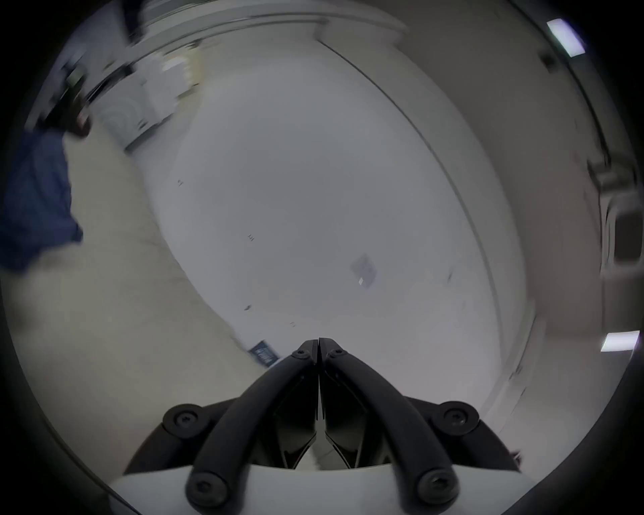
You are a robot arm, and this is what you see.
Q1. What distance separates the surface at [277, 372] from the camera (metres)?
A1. That's 0.07 m.

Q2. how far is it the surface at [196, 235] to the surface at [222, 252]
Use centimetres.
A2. approx 21 cm

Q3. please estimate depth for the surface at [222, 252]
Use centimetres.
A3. I'd say 108 cm.

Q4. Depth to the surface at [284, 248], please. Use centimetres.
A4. That's 122 cm.

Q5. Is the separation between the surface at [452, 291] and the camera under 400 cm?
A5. yep

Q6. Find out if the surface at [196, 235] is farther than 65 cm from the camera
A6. yep

